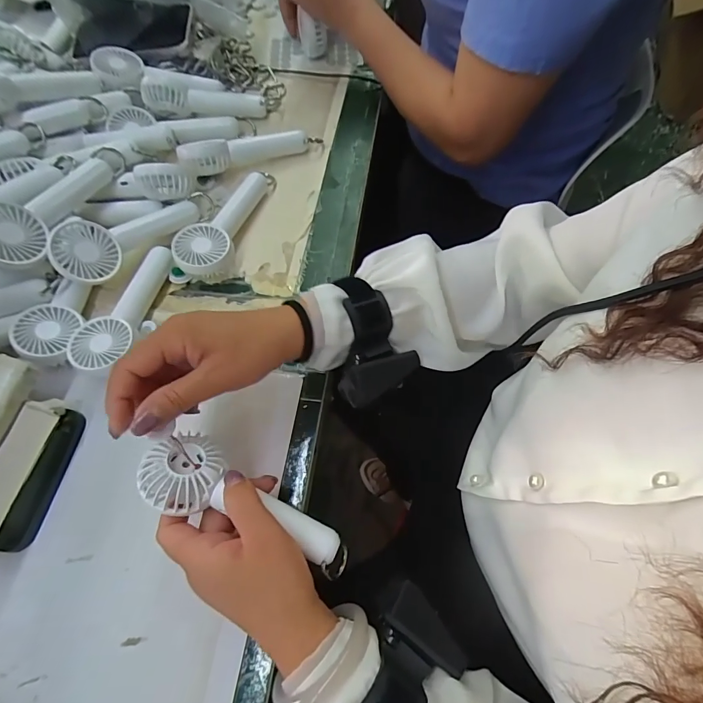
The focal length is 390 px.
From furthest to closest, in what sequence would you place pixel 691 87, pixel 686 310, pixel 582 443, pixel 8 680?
pixel 691 87 → pixel 8 680 → pixel 582 443 → pixel 686 310

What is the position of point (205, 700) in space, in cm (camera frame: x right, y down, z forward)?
(-10.1, 24.3, 26.9)

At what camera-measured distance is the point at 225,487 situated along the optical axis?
26.4 centimetres

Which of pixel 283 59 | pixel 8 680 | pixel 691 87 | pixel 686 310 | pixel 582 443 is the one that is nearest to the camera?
pixel 686 310

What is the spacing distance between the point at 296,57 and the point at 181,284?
1.358 ft

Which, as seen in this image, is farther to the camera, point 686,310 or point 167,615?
point 167,615

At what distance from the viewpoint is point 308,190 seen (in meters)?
0.484

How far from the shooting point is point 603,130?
51.8cm

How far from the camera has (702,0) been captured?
1500 millimetres

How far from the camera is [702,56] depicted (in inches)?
47.58

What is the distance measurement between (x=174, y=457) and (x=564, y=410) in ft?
0.846

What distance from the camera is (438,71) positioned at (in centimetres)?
48.2

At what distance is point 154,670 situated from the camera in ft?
0.913

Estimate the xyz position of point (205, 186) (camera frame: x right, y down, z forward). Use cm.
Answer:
(-17.2, -19.5, 48.9)

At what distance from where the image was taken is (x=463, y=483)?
31.5 cm

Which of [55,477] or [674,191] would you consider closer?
[674,191]

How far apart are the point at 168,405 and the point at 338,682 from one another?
0.192m

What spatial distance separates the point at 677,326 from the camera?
0.185 meters

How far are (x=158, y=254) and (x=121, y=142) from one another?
0.142m

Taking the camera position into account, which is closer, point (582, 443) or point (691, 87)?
point (582, 443)

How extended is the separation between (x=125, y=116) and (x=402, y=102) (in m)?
0.334

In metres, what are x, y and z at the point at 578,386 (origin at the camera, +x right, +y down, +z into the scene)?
(0.131, 0.021, 0.220)

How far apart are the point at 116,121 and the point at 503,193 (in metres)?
0.507
